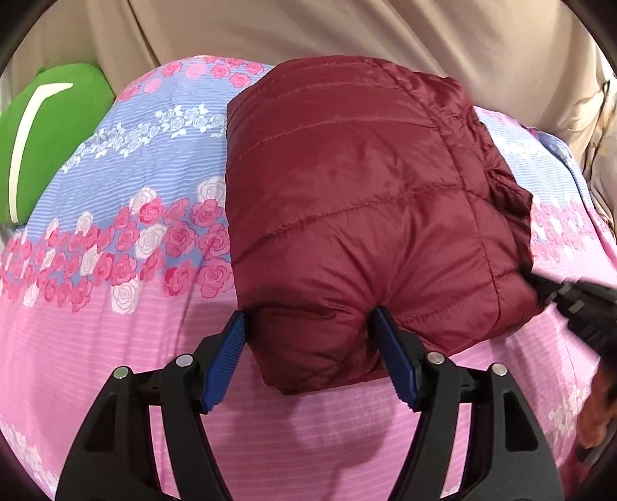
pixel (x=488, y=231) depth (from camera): 11.3 centimetres
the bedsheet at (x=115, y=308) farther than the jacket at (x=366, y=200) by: 3.8 centimetres
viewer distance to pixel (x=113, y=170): 23.5 centimetres
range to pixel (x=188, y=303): 15.7 centimetres
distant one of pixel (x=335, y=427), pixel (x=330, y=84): pixel (x=330, y=84)
